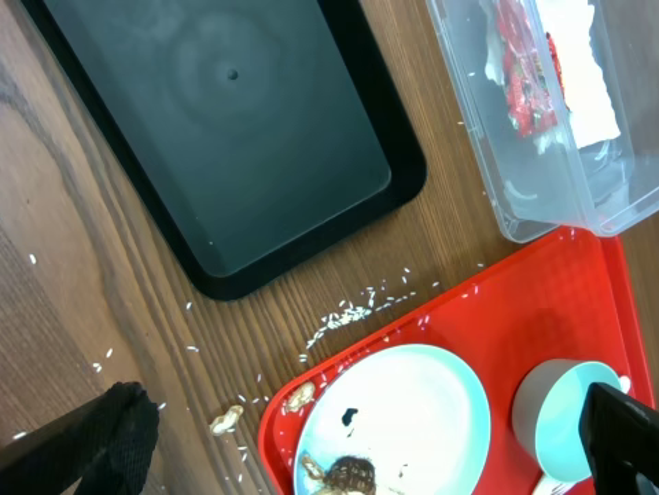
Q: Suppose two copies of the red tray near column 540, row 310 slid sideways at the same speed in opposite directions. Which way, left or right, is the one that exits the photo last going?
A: left
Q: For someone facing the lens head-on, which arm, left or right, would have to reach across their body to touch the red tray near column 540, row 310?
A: right
